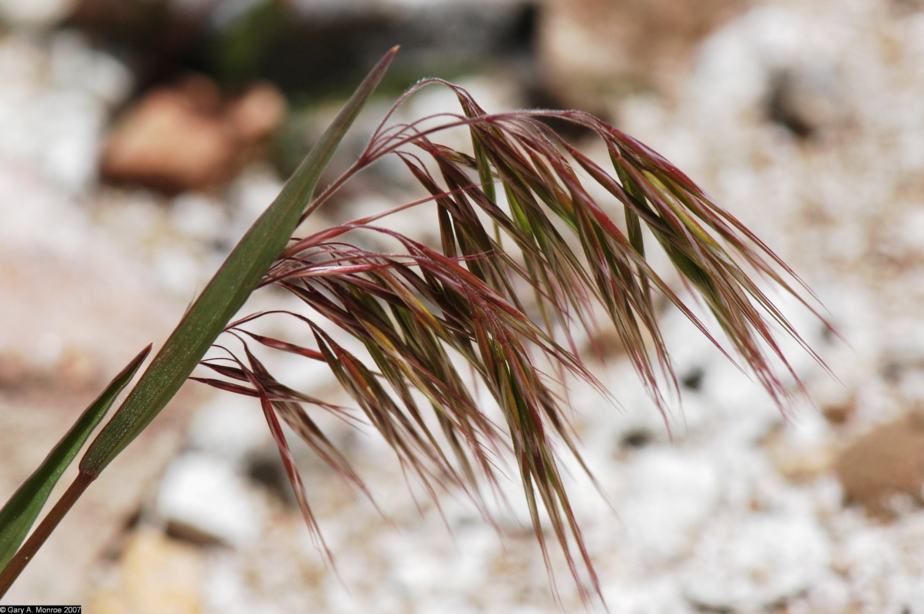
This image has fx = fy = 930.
Q: What is the true length of the green leaf blade seen at x=224, y=291, not its size in pixels?
A: 0.046 m
Q: Which is closer to where the photo was taken from, the white rock seen at x=755, y=560 or the grass panicle?
A: The grass panicle
Q: Is the grass panicle more than 0.12 m in width? (yes/no)
A: No
Q: How far off is the green leaf blade seen at x=224, y=291 from whoever took this picture?
A: 0.081 m
Q: Kindly provide the distance between the grass panicle seen at x=489, y=306 and the white rock seen at x=755, y=560.
A: 0.105 m
